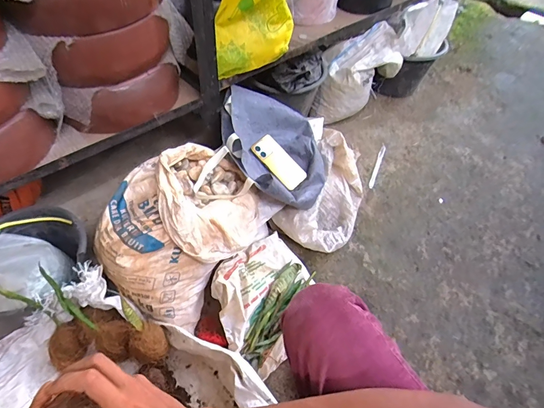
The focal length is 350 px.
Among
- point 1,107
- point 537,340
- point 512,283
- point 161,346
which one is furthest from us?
point 512,283

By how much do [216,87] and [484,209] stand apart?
869 millimetres

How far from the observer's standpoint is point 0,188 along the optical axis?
27.86 inches

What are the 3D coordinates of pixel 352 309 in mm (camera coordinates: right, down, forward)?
(89, 119, 402)

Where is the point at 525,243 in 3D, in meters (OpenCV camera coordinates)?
(0.694, 0.109, 1.022)

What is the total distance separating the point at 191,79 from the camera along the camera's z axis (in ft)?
3.116

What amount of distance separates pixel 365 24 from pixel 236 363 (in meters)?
1.132

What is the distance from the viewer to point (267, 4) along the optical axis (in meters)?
0.858

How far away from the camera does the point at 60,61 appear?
0.669 m

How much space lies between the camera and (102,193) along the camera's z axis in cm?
107.9

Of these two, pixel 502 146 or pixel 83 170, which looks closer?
pixel 83 170

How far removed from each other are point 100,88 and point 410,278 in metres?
0.907

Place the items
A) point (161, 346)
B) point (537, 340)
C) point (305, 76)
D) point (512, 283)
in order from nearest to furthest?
point (161, 346)
point (537, 340)
point (512, 283)
point (305, 76)

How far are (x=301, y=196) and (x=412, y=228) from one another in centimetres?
38.1

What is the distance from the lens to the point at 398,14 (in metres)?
1.322

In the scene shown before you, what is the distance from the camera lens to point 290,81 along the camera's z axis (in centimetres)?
108.3

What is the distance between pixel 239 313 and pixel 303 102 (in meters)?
0.778

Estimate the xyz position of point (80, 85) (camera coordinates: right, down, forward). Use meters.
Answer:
(-0.417, -0.256, 0.728)

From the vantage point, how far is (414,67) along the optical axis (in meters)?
1.240

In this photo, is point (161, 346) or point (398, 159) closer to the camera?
point (161, 346)

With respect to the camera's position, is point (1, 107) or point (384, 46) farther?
point (384, 46)

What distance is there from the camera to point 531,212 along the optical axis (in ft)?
3.585

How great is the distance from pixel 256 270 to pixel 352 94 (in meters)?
0.709
